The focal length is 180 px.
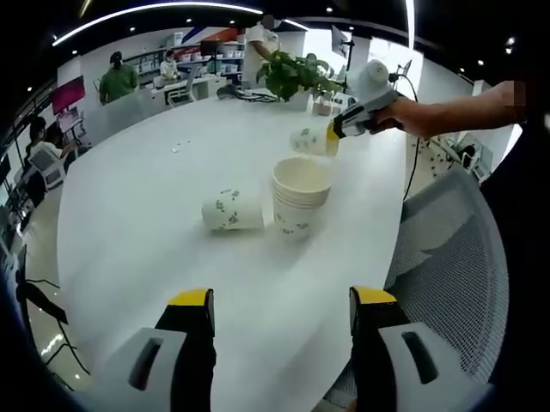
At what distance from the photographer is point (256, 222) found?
253 mm

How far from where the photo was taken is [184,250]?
0.238 meters

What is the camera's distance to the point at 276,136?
53.6cm

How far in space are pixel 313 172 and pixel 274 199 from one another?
6.3cm

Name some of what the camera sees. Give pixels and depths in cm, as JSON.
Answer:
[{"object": "white worktop", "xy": [155, 257], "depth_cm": 22.0}]

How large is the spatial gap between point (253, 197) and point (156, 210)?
0.658 feet

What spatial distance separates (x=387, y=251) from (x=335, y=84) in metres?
0.818

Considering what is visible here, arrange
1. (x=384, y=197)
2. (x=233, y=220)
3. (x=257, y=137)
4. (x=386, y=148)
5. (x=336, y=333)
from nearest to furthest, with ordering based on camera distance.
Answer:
(x=336, y=333) < (x=233, y=220) < (x=384, y=197) < (x=257, y=137) < (x=386, y=148)

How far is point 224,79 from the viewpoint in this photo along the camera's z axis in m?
2.547

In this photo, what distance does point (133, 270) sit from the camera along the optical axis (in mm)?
196

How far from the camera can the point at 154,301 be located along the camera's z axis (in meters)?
0.173

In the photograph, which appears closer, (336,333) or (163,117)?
(336,333)

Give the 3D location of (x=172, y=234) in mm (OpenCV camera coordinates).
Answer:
(-173, 46, 254)

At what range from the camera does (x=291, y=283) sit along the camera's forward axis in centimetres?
22.2

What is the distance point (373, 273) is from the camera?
0.774ft

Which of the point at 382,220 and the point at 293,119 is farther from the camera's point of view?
the point at 293,119

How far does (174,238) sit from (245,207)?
0.131 m

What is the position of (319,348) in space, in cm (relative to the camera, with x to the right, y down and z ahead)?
(4.6, 16.6, 16.0)
